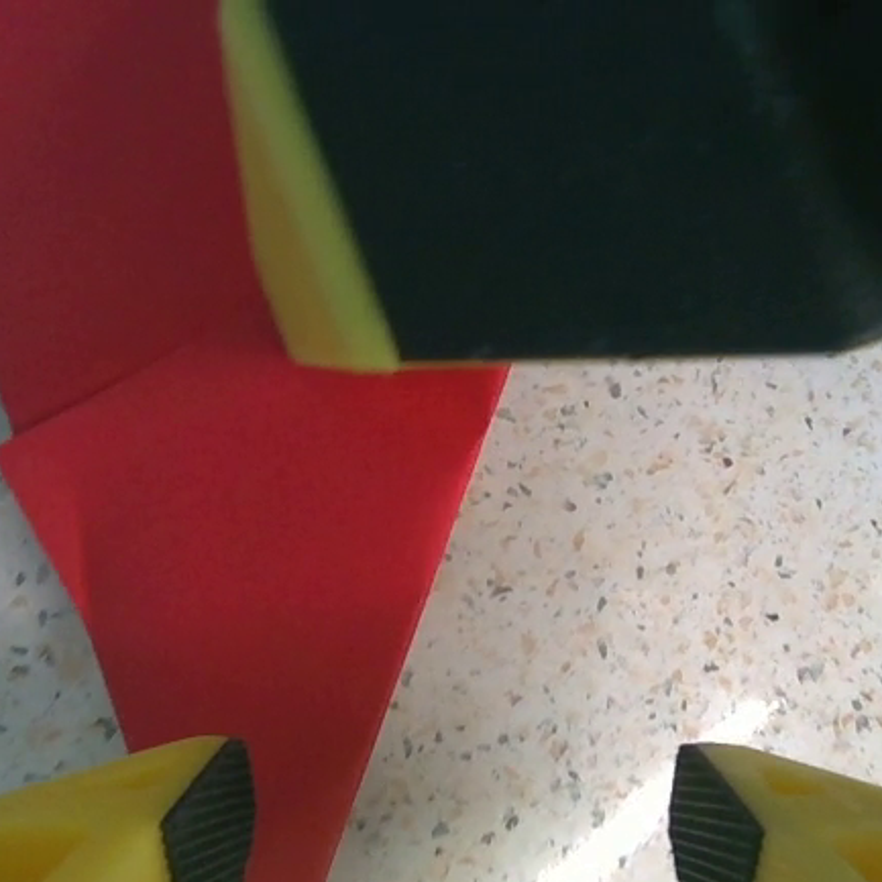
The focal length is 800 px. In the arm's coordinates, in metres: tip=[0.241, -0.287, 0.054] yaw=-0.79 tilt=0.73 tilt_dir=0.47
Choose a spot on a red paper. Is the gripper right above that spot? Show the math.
Red paper: pixel (267, 550)
Spot straight below the gripper: (395, 741)
Error right in the picture ≈ -0.023 m
Error up in the picture ≈ 0.032 m
Picture right, in the arm's axes = (cos(yaw), sin(yaw)) = (cos(-0.79), sin(-0.79)) = (0.704, -0.710)
Picture up, in the arm's axes = (-sin(yaw), cos(yaw)) = (0.710, 0.704)
Move = error right · picture right + error up · picture up = -0.023 · (0.704, -0.710) + 0.032 · (0.710, 0.704) = (0.007, 0.039) m
New position = tip + move = (0.241, -0.287) + (0.007, 0.039) = (0.248, -0.248) m
Length of the move = √(0.007² + 0.039²) = 0.040 m
Lined up (within 0.02 m)? 0.040 ≥ 0.02, so no
